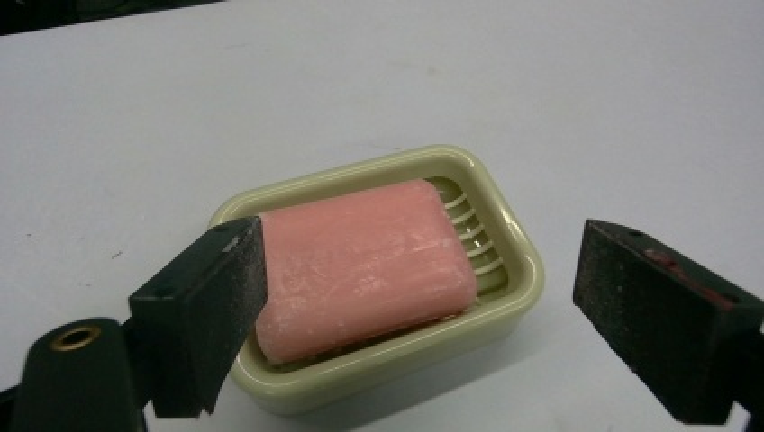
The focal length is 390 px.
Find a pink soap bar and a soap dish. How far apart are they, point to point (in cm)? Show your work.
Pink soap bar: at (370, 270), depth ≈ 13.4 cm
Soap dish: at (291, 389), depth ≈ 12.5 cm
Difference across the image ≈ 4.5 cm
Depth difference = 13.4 − 12.5 = 0.9 cm
Distance = √(difference across the image² + depth difference²) = √(4.5² + 0.9²) = 4.6 cm
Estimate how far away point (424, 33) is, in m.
0.28
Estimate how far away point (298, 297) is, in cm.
12.8
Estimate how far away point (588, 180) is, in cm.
21.8
